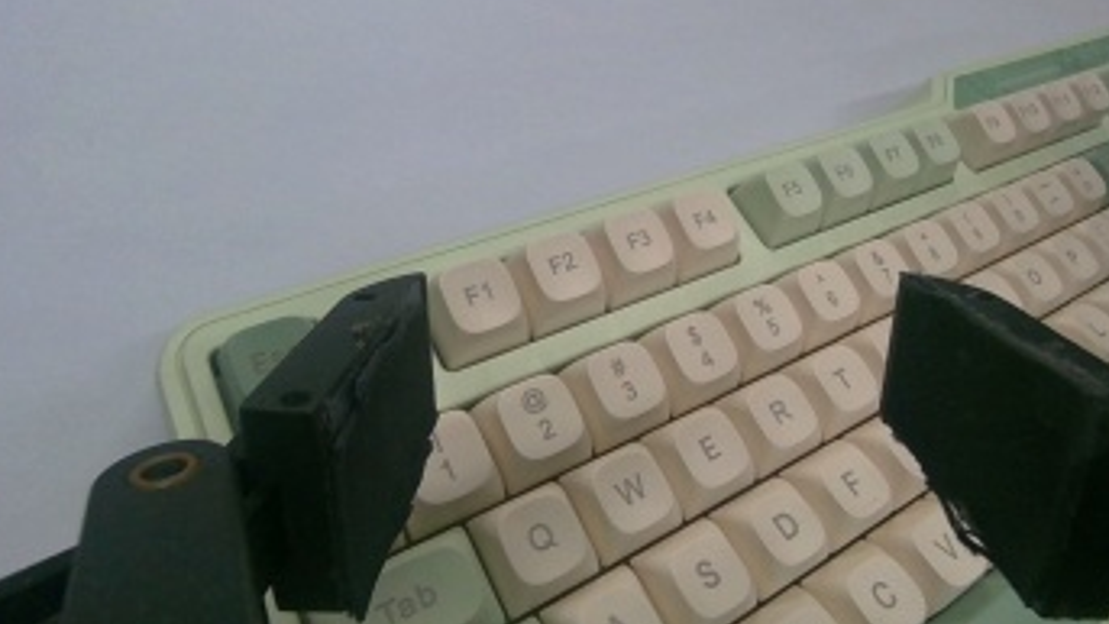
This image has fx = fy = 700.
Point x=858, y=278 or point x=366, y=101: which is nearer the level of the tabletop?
It's point x=366, y=101.
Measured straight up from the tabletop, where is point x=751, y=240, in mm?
Its height is 30 millimeters.
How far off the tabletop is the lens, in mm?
It's 151 millimeters up.
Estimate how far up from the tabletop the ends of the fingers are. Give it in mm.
The tips are 62 millimeters up.
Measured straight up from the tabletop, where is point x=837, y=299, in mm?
Its height is 36 millimeters.
